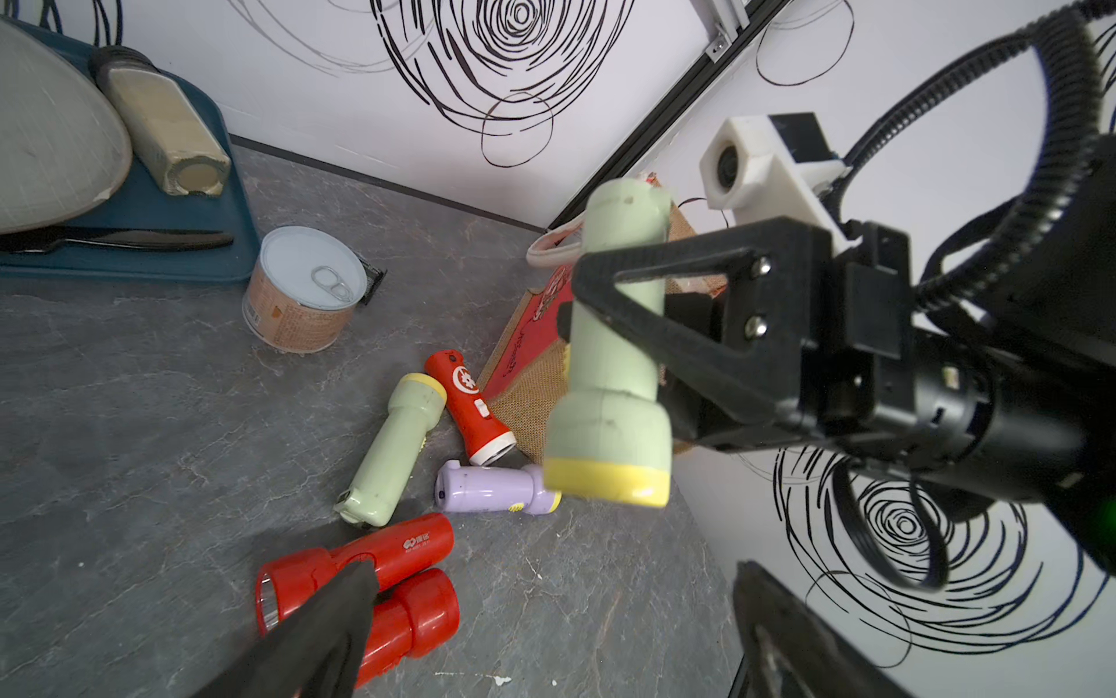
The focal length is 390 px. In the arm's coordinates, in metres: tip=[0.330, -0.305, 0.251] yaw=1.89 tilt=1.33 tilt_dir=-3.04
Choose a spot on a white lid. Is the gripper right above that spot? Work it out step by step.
White lid: pixel (311, 267)
Going straight down, the gripper lands at: (279, 683)
Error right in the image ≈ -0.098 m (measured parallel to the ground, though from here the point appears right of the landing spot)
Error up in the image ≈ 0.229 m
Image right, in the arm's axes = (cos(yaw), sin(yaw)) = (cos(1.89), sin(1.89)) = (-0.314, 0.949)
Image up, in the arm's axes = (-sin(yaw), cos(yaw)) = (-0.949, -0.314)
Move = error right * image right + error up * image up = -0.098 * (-0.314, 0.949) + 0.229 * (-0.949, -0.314) = (-0.187, -0.165) m
New position = tip + move = (0.330, -0.305) + (-0.187, -0.165) = (0.143, -0.470) m
Distance to move = sqrt((-0.187)^2 + (-0.165)^2) = 0.249 m
Lined up (within 0.02 m)? 0.249 >= 0.02, so no
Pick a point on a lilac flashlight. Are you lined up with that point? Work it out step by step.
Lilac flashlight: pixel (471, 488)
Going straight down, the gripper lands at: (279, 683)
Error right in the image ≈ 0.085 m
Error up in the image ≈ 0.128 m
Image right, in the arm's axes = (cos(yaw), sin(yaw)) = (cos(1.89), sin(1.89)) = (-0.314, 0.949)
Image up, in the arm's axes = (-sin(yaw), cos(yaw)) = (-0.949, -0.314)
Move = error right * image right + error up * image up = 0.085 * (-0.314, 0.949) + 0.128 * (-0.949, -0.314) = (-0.148, 0.040) m
New position = tip + move = (0.330, -0.305) + (-0.148, 0.040) = (0.182, -0.265) m
Distance to move = sqrt((-0.148)^2 + 0.040^2) = 0.153 m
Lined up (within 0.02 m)? 0.153 >= 0.02, so no
